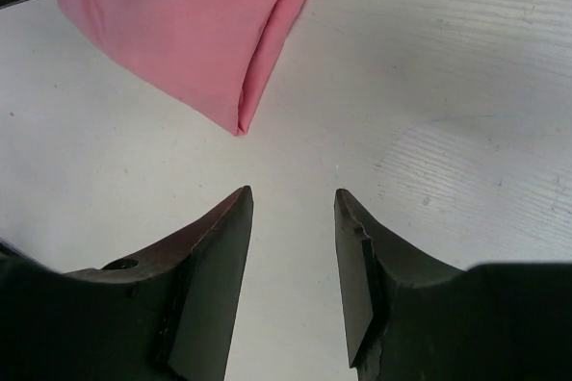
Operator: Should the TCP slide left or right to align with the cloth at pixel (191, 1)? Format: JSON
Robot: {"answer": "left"}
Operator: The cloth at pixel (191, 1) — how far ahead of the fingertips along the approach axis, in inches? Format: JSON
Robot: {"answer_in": 7.3}
